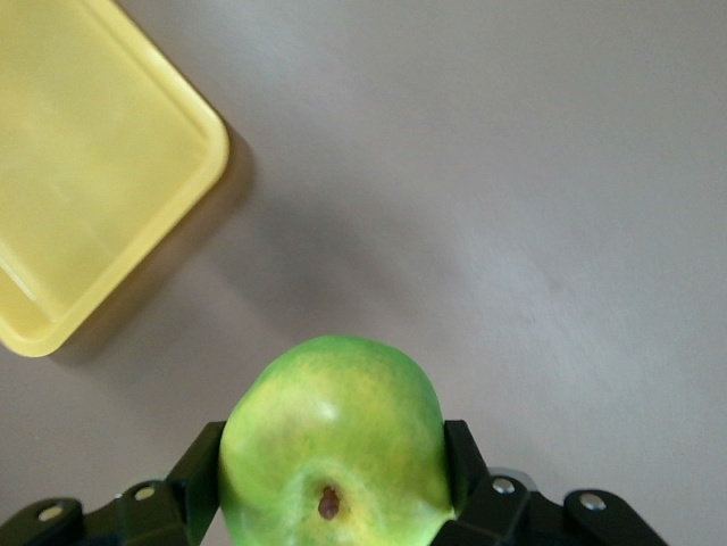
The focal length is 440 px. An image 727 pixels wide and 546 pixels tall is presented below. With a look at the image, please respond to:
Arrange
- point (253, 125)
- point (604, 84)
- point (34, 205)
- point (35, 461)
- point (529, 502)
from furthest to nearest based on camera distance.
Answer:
point (35, 461)
point (34, 205)
point (253, 125)
point (604, 84)
point (529, 502)

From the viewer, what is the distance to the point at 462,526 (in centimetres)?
8.8

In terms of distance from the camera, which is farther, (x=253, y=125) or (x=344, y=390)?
(x=253, y=125)

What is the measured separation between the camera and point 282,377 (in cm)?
13.7

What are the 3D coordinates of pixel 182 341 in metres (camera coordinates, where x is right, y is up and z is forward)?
(-0.157, -0.057, 0.374)

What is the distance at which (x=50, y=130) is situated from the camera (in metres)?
0.37

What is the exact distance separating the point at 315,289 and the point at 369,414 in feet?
0.76

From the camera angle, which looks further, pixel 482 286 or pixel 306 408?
pixel 482 286

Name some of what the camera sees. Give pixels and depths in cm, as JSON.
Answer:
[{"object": "apple", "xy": [333, 439], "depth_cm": 12.5}]

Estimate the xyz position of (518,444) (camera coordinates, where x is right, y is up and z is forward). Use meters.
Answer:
(0.118, -0.131, 0.339)

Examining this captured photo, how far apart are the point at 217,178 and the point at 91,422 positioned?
25.0cm

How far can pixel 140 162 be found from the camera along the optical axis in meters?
0.36

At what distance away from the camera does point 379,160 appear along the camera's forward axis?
0.34 meters

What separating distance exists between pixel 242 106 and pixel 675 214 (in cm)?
33.4

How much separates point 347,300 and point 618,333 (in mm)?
205

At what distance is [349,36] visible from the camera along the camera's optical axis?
1.096 feet

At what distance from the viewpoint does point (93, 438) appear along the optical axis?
0.39m

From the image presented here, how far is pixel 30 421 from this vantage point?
15.85 inches
